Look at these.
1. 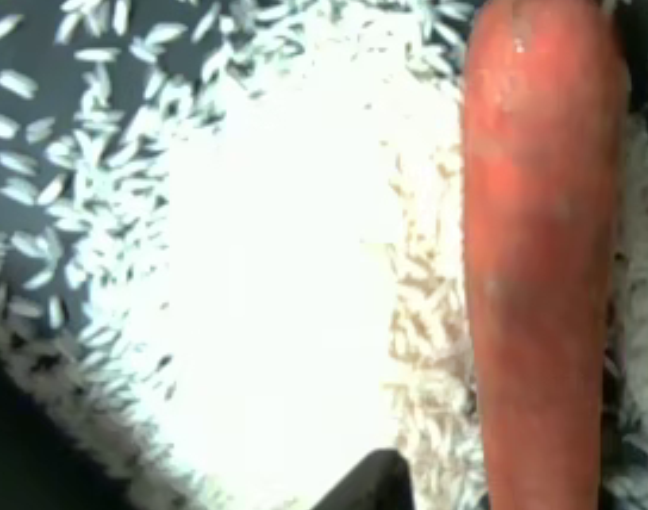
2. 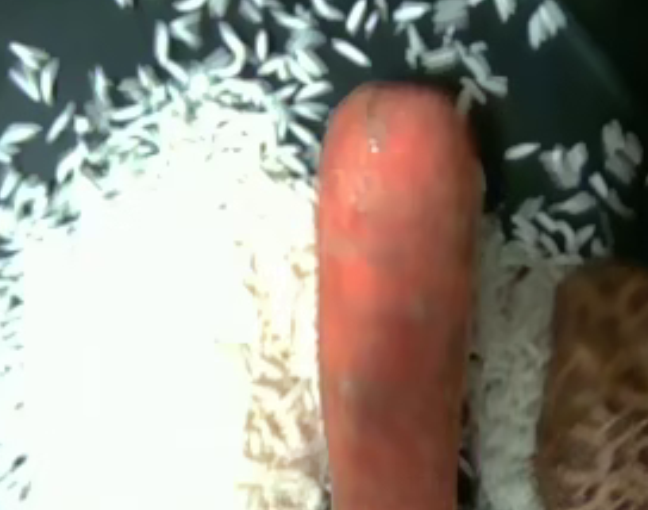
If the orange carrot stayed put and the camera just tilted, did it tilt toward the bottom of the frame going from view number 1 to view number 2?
no
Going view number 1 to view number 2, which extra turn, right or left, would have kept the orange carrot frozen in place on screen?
left
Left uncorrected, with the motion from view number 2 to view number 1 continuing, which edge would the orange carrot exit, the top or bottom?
top
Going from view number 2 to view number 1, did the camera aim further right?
no
